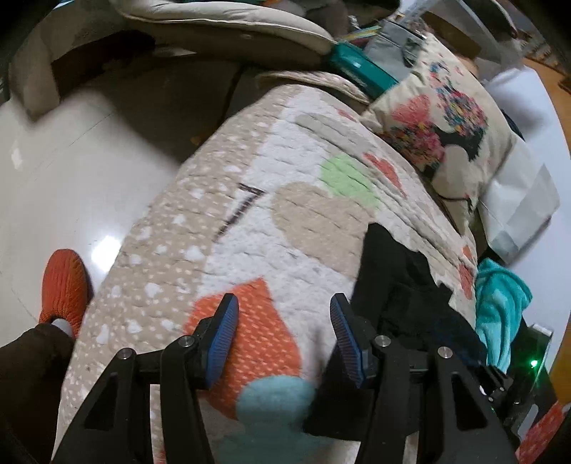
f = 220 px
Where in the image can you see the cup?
Not in view.

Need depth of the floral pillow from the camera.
0.30 meters.

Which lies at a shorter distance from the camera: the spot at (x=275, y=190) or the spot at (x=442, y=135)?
The spot at (x=275, y=190).

